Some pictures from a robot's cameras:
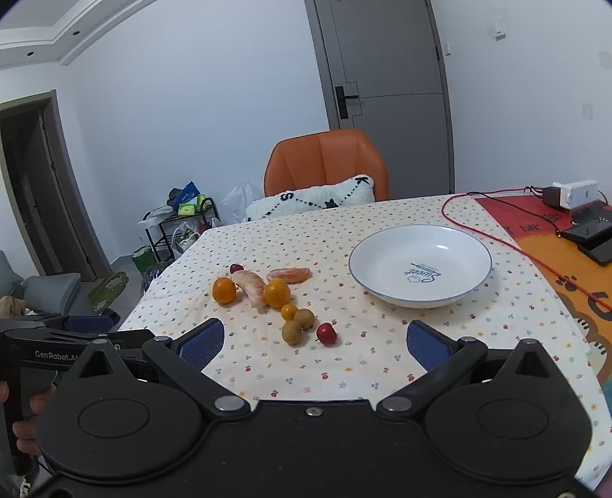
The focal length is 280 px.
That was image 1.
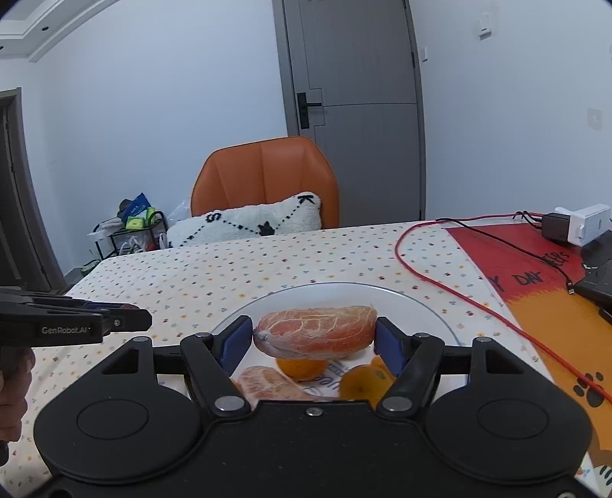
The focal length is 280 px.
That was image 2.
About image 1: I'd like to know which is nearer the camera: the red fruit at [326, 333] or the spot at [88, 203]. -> The red fruit at [326, 333]
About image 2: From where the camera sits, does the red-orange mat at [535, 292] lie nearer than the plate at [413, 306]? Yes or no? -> No
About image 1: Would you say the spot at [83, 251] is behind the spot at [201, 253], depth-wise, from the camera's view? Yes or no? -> Yes
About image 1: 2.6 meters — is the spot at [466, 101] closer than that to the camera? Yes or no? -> Yes
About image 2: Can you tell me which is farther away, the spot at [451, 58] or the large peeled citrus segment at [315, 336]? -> The spot at [451, 58]
